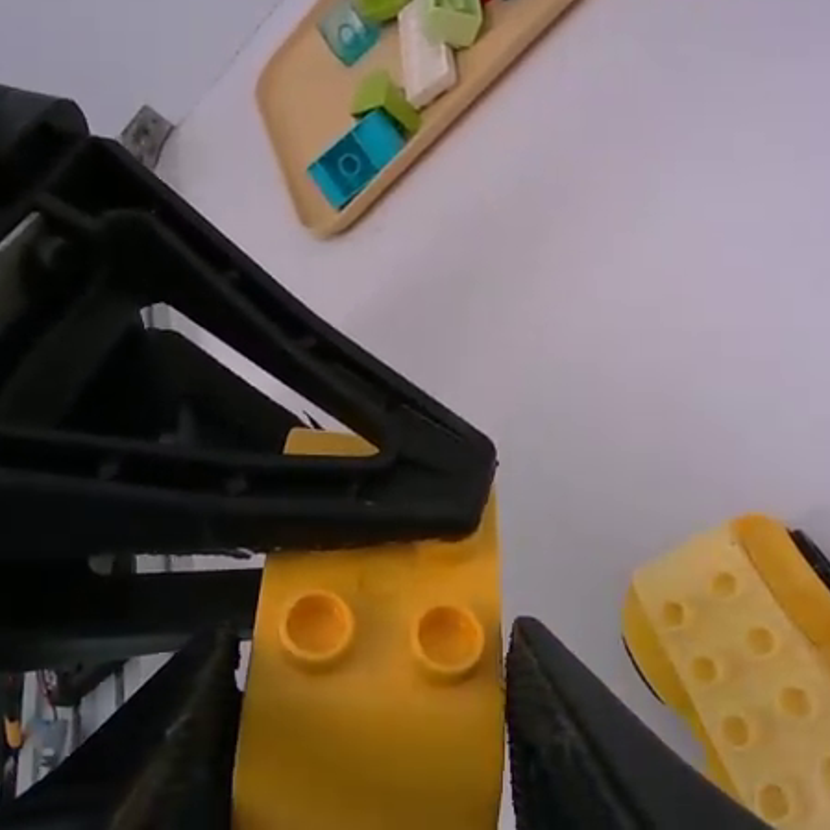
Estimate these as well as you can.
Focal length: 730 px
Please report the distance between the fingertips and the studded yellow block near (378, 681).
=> ~1.3 centimetres
